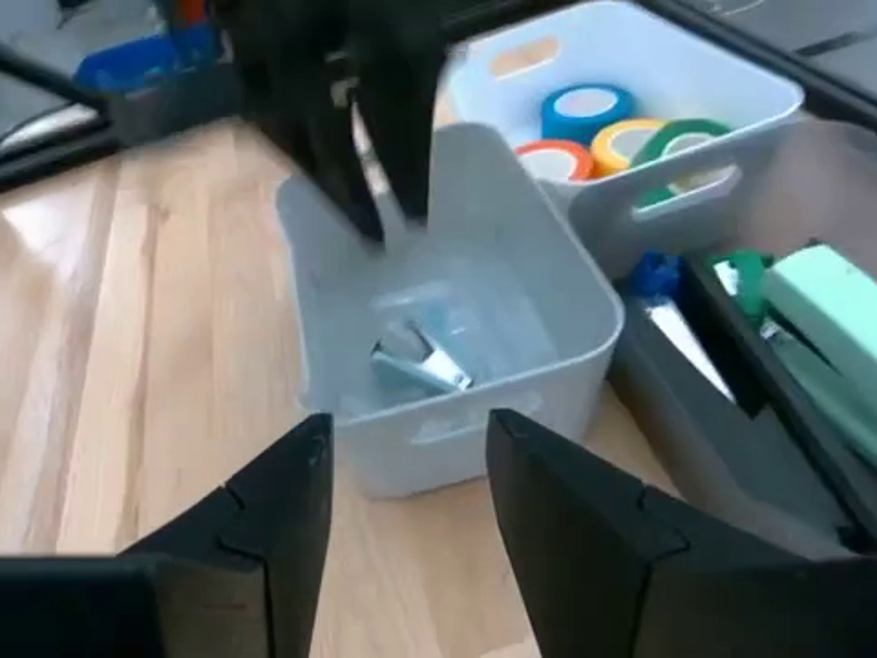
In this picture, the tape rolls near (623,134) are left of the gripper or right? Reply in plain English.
The tape rolls near (623,134)? right.
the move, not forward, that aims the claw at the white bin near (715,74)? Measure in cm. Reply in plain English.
Shift it 20.5 centimeters right and 7.8 centimeters up.
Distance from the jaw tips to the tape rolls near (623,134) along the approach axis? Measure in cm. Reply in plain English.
Around 32.1 centimeters to go.
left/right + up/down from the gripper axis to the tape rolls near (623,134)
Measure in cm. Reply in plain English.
The gripper should go 17.1 centimeters right and 4.3 centimeters up.
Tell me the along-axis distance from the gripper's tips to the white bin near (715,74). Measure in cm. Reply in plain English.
Approx. 28.6 centimeters.
